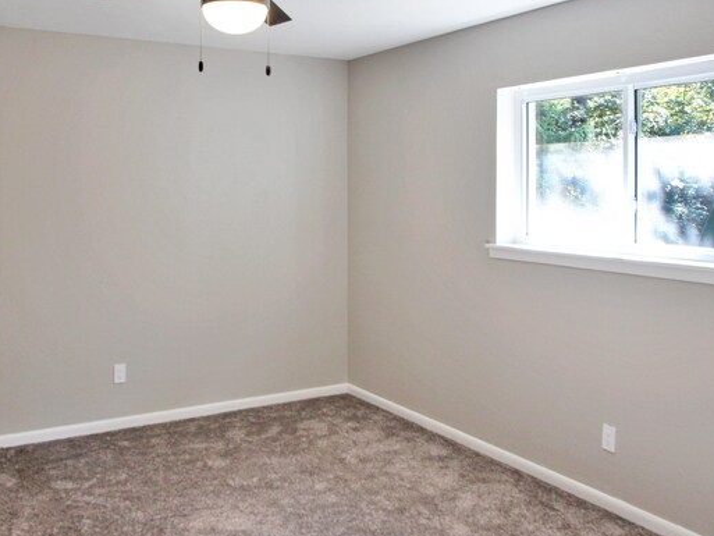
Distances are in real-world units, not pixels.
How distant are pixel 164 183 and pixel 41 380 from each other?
4.34ft

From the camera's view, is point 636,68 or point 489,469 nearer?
point 636,68

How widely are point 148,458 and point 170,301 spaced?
99 cm

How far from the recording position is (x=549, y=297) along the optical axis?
11.3ft

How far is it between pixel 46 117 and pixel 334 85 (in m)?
1.84

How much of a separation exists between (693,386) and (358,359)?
8.14 ft

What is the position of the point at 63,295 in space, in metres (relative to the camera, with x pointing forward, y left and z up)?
(4.02, 1.65, -0.16)

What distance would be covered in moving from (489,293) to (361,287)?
125 cm

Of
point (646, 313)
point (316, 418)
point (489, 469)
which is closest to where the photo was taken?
point (646, 313)

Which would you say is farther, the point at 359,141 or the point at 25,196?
the point at 359,141

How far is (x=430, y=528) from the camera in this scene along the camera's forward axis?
118 inches

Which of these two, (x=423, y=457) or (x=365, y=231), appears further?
(x=365, y=231)

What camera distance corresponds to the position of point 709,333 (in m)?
2.74

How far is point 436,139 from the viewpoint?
4.08 metres

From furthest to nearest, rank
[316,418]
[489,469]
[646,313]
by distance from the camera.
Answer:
[316,418] > [489,469] > [646,313]

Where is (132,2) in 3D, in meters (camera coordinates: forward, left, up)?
(3.28, 1.03, 1.22)

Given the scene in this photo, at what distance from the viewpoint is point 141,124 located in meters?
4.16

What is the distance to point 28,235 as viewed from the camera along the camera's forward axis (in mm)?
3900

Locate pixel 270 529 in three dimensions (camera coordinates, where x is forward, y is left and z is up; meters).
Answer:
(2.97, 0.36, -1.08)

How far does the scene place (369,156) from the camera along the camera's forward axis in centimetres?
467

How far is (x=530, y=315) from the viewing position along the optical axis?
3535 millimetres

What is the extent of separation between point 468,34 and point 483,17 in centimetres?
27

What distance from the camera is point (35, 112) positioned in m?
3.87
